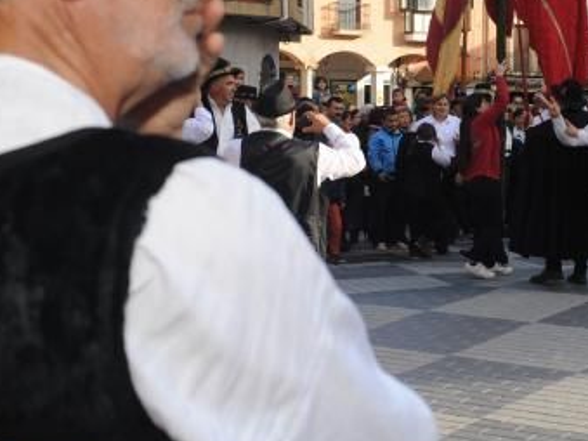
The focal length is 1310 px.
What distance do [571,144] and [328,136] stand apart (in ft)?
11.2

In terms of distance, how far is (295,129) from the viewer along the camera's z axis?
8.87 m

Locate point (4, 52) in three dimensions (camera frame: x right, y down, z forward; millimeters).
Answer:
(-330, -194, 1555)

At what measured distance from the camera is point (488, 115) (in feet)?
41.9

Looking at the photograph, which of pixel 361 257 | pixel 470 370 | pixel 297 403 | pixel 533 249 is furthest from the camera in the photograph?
pixel 361 257

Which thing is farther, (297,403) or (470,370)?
(470,370)

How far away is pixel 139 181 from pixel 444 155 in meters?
13.6

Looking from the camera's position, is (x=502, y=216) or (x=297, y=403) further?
(x=502, y=216)

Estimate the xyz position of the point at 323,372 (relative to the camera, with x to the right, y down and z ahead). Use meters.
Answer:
(0.03, 0.16, 1.40)

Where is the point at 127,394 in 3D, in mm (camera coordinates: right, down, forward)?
(-168, 177, 1387)

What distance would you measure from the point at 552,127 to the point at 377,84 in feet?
136

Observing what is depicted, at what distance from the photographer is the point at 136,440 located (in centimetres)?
140

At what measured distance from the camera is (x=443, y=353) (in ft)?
29.0

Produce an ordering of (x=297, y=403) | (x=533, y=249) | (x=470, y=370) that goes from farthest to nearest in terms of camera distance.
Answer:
1. (x=533, y=249)
2. (x=470, y=370)
3. (x=297, y=403)

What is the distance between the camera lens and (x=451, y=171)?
589 inches

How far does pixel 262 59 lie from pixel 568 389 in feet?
79.0

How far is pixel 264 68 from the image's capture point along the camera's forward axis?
30.1 meters

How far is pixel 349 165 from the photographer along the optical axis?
8.36 meters

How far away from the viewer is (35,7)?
1.57 meters

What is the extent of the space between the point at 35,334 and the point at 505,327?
8.60 meters

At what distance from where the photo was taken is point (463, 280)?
1243 cm

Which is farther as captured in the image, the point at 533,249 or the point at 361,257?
the point at 361,257

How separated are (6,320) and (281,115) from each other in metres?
6.81
